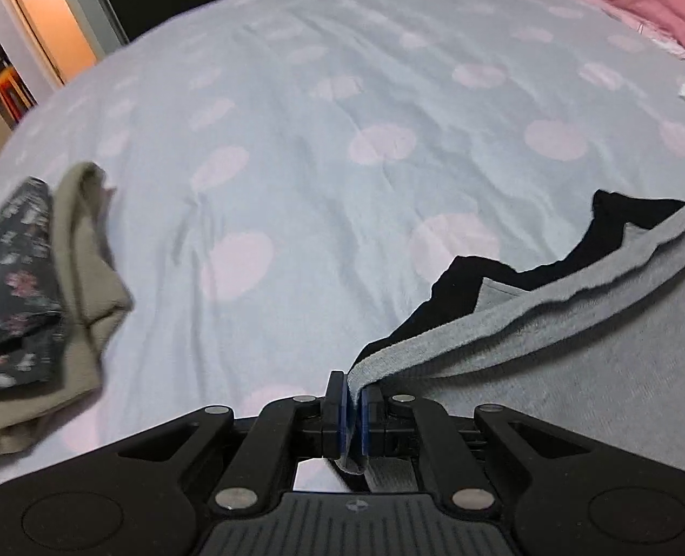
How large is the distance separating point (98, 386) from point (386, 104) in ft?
1.334

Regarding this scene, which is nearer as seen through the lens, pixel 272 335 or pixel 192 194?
pixel 272 335

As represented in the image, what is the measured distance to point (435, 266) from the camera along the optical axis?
0.935ft

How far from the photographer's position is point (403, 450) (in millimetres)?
95

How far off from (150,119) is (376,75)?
0.359 metres

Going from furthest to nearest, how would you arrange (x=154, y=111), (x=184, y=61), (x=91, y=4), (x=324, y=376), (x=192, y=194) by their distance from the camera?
(x=91, y=4), (x=184, y=61), (x=154, y=111), (x=192, y=194), (x=324, y=376)

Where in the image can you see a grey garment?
(623, 346)

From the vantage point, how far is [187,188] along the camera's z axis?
40.8cm

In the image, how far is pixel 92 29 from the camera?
1519 mm

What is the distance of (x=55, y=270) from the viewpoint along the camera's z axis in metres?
0.290

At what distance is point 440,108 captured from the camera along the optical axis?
40.1 cm

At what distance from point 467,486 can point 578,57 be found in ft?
1.969

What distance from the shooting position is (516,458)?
65 mm

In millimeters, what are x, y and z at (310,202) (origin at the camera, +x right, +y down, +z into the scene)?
(-29, -66, 350)

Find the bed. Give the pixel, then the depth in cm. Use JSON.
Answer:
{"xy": [331, 103], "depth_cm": 44.7}

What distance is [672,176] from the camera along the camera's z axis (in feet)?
0.938

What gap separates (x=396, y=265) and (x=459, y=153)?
0.141m

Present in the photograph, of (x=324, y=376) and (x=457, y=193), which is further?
(x=457, y=193)

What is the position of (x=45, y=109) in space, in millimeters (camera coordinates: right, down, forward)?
(-907, -512, 892)
